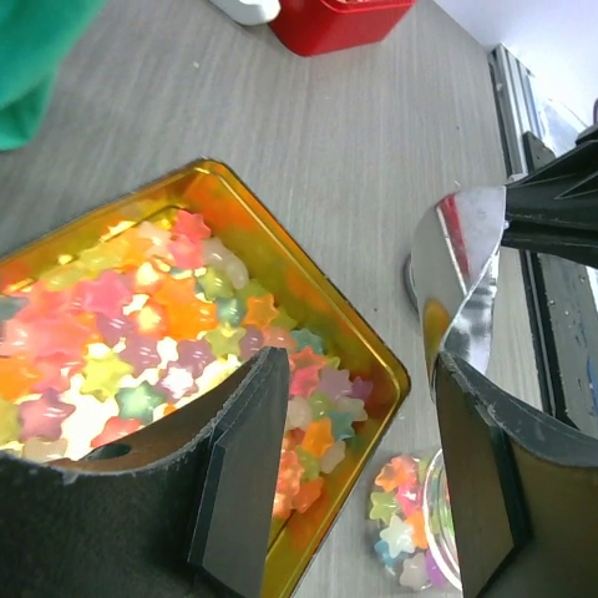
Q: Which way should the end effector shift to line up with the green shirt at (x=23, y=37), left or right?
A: left
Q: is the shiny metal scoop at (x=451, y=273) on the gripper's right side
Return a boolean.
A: true
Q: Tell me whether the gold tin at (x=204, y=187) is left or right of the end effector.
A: left
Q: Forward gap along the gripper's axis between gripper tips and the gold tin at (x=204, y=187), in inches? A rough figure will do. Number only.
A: 5
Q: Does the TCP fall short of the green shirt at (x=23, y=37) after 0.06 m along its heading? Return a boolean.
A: true
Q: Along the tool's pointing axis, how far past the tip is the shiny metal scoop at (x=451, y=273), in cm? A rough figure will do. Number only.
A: 3
